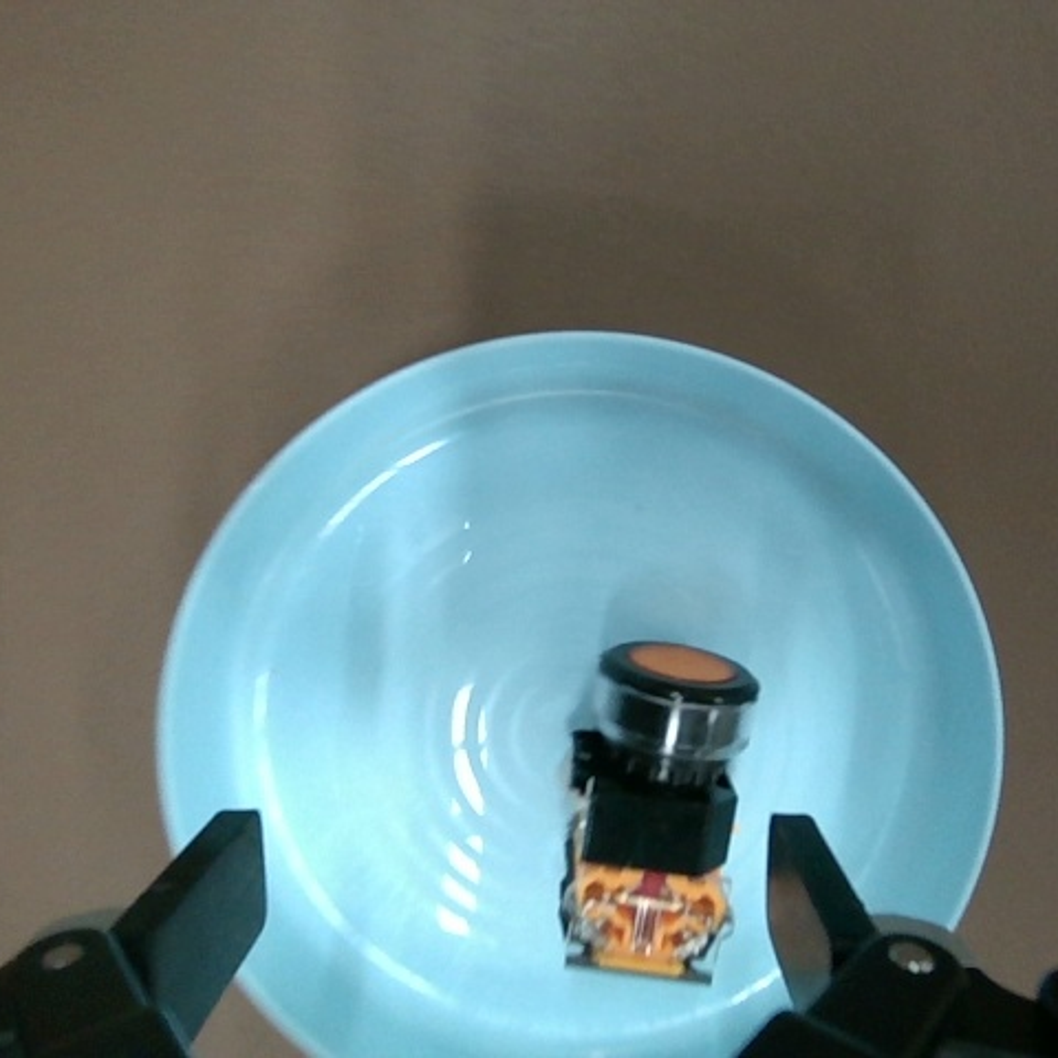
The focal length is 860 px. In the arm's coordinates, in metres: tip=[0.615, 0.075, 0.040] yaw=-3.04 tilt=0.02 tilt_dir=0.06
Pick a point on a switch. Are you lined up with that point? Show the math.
Switch: pixel (662, 812)
Where the gripper would land: (530, 786)
Error right in the picture: about 0.028 m
Error up in the picture: about 0.003 m
Picture right, in the arm's axes = (cos(yaw), sin(yaw)) = (cos(-3.04), sin(-3.04)) = (-0.995, -0.101)
Picture up, in the arm's axes = (-sin(yaw), cos(yaw)) = (0.101, -0.995)
Move = error right * picture right + error up * picture up = 0.028 * (-0.995, -0.101) + 0.003 * (0.101, -0.995) = (-0.028, -0.006) m
New position = tip + move = (0.615, 0.075) + (-0.028, -0.006) = (0.587, 0.069) m
Distance to move = sqrt((-0.028)^2 + (-0.006)^2) = 0.029 m
Lined up (within 0.02 m)? 0.029 >= 0.02, so no
